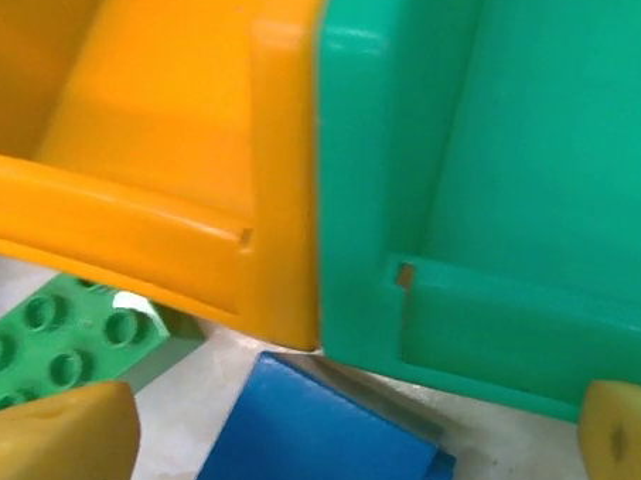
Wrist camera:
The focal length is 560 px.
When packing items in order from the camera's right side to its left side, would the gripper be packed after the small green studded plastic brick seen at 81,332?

no

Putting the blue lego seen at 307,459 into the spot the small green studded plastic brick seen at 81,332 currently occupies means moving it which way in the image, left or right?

left

